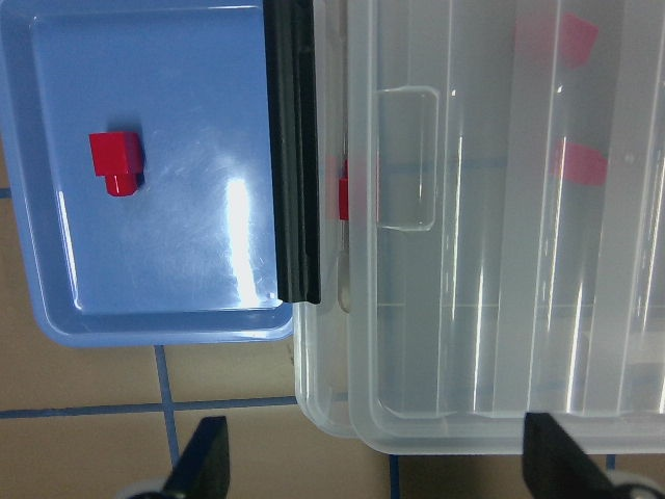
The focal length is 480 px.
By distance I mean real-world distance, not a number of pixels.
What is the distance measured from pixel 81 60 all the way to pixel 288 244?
0.306 metres

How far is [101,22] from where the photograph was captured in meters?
0.432

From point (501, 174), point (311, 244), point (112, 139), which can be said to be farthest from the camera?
point (501, 174)

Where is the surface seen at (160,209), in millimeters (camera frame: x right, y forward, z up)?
(-173, 472, 38)

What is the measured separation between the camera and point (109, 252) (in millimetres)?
480

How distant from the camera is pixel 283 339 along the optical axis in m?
0.501

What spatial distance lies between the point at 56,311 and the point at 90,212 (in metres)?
0.104

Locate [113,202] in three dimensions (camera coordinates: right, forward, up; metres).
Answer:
(-0.218, 0.470, 0.045)

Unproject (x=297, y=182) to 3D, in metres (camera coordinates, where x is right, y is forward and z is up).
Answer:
(-0.023, 0.284, 0.039)

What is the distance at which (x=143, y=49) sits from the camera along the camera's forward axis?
439mm

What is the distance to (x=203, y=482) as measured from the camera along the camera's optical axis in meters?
0.119

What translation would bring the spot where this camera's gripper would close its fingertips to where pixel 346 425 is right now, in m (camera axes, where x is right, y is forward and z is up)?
(-0.005, 0.172, -0.064)

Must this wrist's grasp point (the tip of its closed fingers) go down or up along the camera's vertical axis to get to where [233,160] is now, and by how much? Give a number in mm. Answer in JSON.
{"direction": "up", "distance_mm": 143}

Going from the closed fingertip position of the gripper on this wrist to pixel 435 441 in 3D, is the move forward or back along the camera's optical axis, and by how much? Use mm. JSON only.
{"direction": "forward", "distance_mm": 169}

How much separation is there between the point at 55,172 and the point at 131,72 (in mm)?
122

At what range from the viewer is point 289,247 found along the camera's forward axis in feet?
0.954

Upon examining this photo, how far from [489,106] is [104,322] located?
0.431 metres

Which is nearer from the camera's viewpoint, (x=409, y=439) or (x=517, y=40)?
(x=409, y=439)

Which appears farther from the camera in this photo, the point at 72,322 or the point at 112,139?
the point at 72,322

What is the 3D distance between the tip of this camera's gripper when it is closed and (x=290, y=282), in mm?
145

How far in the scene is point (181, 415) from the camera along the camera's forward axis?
52.4 centimetres

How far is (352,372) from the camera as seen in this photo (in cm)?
35.5

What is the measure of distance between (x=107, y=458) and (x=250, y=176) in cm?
35.9

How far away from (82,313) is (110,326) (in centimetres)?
3.6

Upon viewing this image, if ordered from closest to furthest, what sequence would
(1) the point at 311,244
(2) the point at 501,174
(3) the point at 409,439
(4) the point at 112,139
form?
(1) the point at 311,244 < (3) the point at 409,439 < (4) the point at 112,139 < (2) the point at 501,174

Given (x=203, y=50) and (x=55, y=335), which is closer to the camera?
(x=203, y=50)

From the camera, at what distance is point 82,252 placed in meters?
0.480
